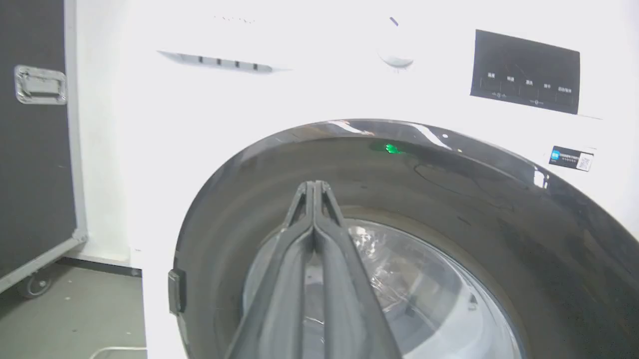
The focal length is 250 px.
> I wonder if the surface at (105,274) is further away from the camera than the surface at (107,314).
yes
> How far are the surface at (64,332) and the surface at (104,107) from each other? Tell me briefly.
Approximately 72.7 cm.
> If I'm looking through this camera, how far away is the surface at (64,332)? Tell me briefly.
68.3 cm from the camera.
